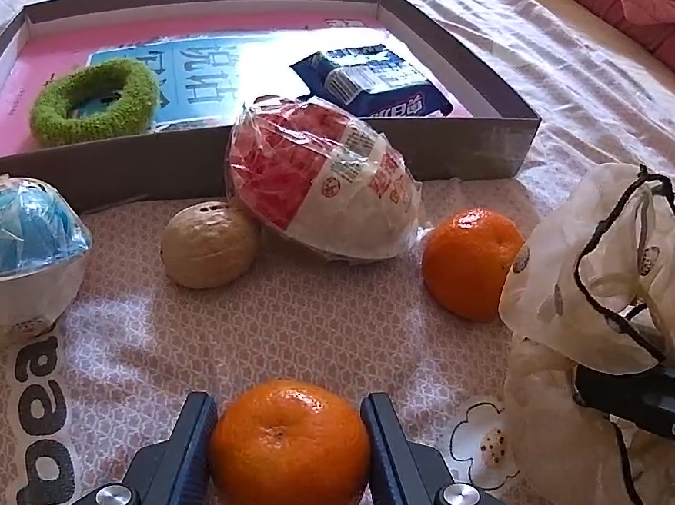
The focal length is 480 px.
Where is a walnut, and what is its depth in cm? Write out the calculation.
Pixel: (210, 246)
Edge pixels: (160, 253), (261, 236)
Size in the image = sqrt((261 - 160)^2 + (253 - 236)^2) = 102 px
True size: about 3.4 cm
Depth = focal length * true size / size in the image = 480 * 3.4 / 102 = 16.0 cm
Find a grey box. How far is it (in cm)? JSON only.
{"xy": [485, 140], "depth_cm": 21.4}
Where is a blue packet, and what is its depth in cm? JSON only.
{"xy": [372, 81], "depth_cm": 22.6}
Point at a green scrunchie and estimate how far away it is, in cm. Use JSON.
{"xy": [93, 101], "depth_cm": 23.8}
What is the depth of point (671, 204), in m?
0.11
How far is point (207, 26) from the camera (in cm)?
31.7
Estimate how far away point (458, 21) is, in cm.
38.5
